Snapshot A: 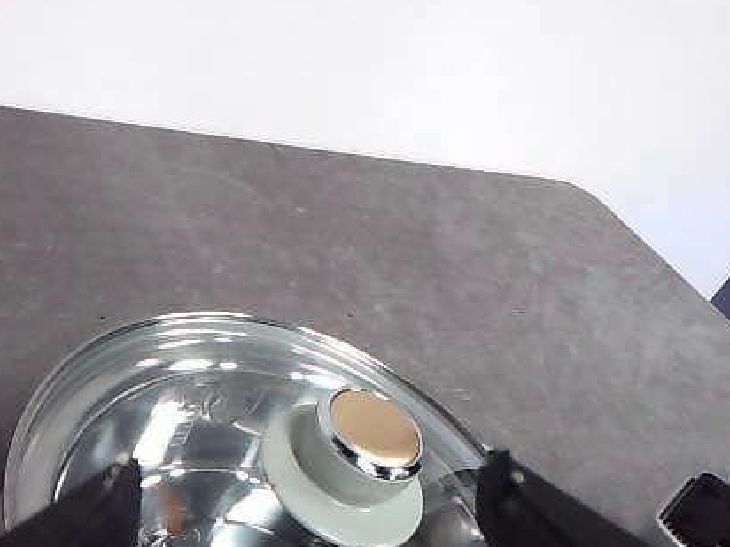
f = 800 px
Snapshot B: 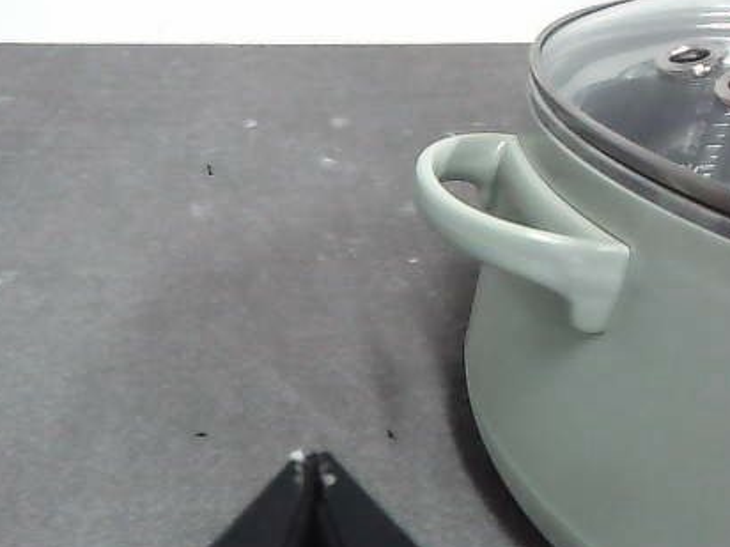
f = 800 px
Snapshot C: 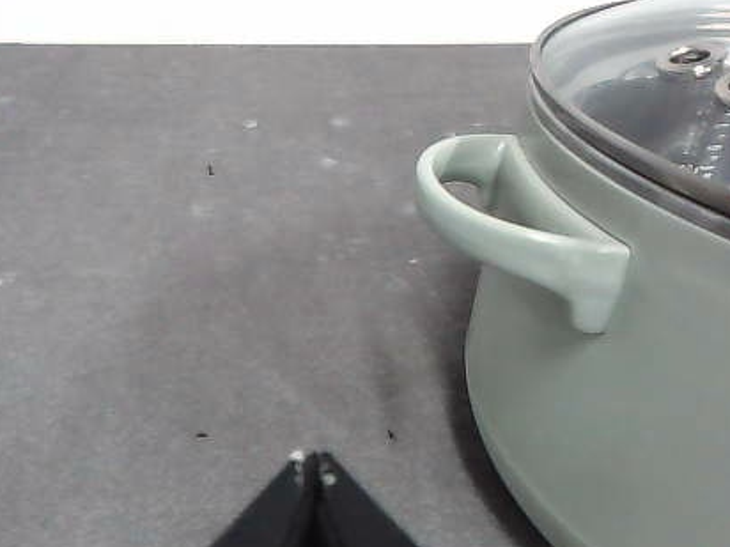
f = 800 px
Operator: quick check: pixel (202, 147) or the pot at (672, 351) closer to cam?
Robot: the pot at (672, 351)
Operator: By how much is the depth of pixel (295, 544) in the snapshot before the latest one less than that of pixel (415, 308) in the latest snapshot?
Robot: 28.7 centimetres
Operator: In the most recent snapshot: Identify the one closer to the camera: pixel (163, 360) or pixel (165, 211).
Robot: pixel (163, 360)
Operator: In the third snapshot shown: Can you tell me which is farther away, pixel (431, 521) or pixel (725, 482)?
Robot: pixel (431, 521)
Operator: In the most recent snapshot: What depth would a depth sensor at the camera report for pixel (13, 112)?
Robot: roughly 57.1 centimetres
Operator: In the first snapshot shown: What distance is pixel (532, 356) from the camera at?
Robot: roughly 78.1 centimetres
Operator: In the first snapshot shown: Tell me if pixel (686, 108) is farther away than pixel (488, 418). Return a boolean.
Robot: true
